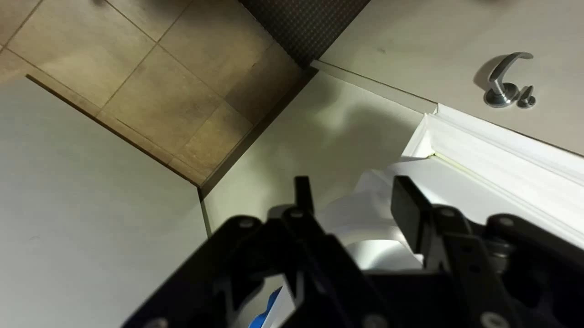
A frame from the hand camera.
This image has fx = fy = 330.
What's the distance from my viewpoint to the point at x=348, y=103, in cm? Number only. 124.6
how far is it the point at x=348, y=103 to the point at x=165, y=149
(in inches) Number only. 33.7
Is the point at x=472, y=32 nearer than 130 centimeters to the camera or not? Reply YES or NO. YES
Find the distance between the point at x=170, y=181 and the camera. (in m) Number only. 1.390
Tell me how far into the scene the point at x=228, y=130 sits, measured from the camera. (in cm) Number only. 160.9
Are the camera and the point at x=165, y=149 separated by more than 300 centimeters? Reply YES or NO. NO
